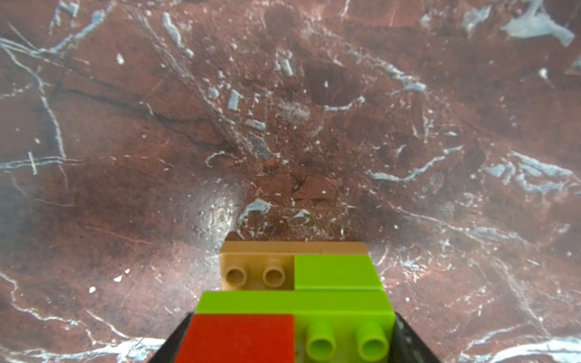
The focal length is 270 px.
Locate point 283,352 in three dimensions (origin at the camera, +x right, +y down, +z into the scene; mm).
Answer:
(-2, 43, 73)

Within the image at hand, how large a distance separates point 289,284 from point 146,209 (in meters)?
0.070

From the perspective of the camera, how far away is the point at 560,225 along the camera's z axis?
118mm

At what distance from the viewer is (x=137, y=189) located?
0.115 metres

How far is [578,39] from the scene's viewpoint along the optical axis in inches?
3.74

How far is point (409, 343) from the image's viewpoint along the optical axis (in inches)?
3.05

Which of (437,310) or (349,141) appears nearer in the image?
(349,141)

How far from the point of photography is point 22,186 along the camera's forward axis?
0.115 meters

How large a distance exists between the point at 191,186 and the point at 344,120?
0.070 m

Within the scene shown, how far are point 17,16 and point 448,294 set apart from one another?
0.209 metres

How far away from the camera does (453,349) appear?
0.462 feet

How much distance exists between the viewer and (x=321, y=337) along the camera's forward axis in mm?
81

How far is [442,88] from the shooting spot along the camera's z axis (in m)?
0.101

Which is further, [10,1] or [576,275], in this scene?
[576,275]

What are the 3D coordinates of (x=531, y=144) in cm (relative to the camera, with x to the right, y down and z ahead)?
(9.8, -1.4, 10.7)

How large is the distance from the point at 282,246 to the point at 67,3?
11.8cm

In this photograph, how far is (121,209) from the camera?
11.8cm

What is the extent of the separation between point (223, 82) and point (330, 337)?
90 mm

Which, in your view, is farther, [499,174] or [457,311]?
[457,311]

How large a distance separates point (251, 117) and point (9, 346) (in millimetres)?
175

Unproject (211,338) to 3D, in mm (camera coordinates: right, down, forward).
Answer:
(-23, 42, 77)
